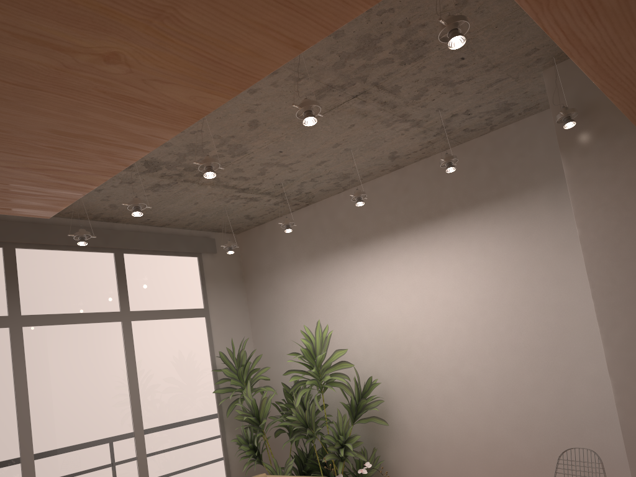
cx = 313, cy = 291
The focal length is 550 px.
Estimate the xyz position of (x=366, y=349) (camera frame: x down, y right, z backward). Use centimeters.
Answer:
(58, 52, -549)

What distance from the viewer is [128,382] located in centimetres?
528

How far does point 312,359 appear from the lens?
16.2 feet

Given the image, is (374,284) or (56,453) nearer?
(56,453)

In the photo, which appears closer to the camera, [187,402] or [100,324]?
[100,324]

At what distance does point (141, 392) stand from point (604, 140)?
4446 millimetres

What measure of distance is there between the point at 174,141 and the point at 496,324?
9.65 feet

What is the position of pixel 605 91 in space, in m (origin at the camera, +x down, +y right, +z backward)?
(-0.96, 1.40, -2.64)

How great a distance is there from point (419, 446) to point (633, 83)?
3526 mm

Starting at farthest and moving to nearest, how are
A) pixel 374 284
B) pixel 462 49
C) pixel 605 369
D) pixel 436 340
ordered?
pixel 374 284 → pixel 436 340 → pixel 605 369 → pixel 462 49

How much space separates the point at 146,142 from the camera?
2.02m

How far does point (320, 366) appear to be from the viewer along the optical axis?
16.5 feet

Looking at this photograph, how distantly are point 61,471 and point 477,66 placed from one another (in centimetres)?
451

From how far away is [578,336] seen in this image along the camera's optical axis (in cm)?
419

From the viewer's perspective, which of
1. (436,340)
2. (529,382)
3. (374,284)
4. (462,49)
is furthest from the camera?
(374,284)

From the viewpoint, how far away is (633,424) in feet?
10.9

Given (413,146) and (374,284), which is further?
(374,284)

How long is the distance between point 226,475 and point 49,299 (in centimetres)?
259

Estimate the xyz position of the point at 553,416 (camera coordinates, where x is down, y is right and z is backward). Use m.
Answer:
(0.98, 1.88, -4.32)

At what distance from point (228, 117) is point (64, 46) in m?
2.29

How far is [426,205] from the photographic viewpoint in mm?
5034

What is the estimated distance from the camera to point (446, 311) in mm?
4915

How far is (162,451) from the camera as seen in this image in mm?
5403
